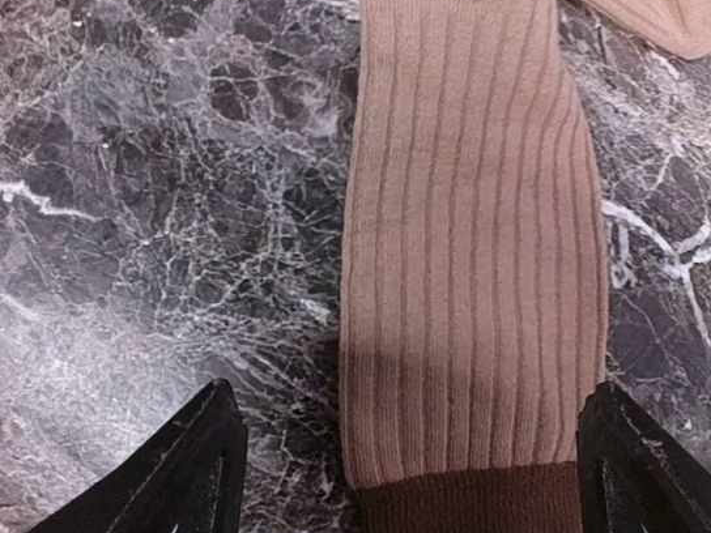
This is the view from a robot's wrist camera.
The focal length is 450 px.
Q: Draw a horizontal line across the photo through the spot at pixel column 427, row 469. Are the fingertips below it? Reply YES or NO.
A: NO
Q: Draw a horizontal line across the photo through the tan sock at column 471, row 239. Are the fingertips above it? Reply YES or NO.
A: NO
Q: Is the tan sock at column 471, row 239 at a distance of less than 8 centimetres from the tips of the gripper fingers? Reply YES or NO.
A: YES
